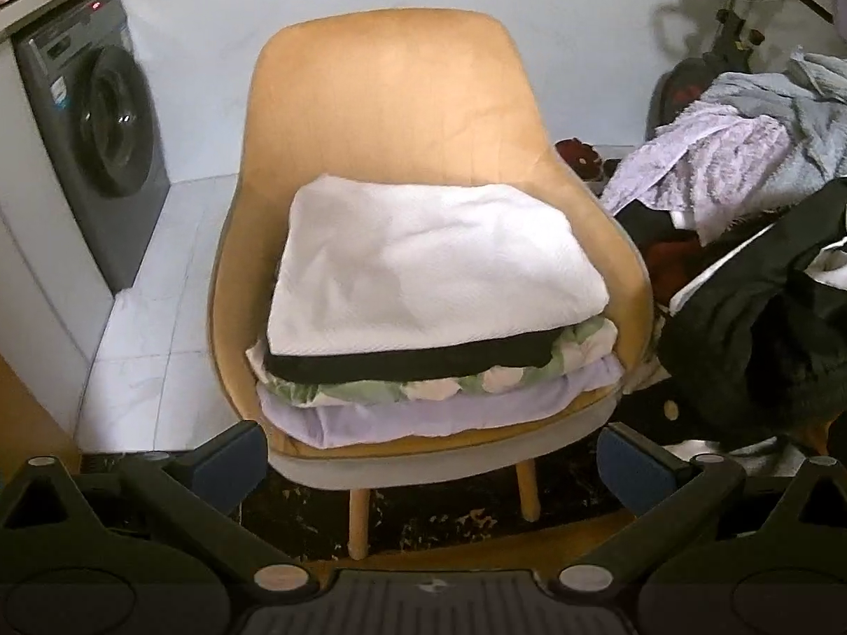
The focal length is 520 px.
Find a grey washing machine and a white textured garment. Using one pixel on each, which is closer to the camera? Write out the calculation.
Grey washing machine: at (85, 80), depth ≈ 112.5 cm
White textured garment: at (384, 267), depth ≈ 58.4 cm
Compare the depths: 58.4 < 112.5
Closer: white textured garment
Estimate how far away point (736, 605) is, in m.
0.049
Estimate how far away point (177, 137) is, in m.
1.758
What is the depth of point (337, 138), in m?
0.717
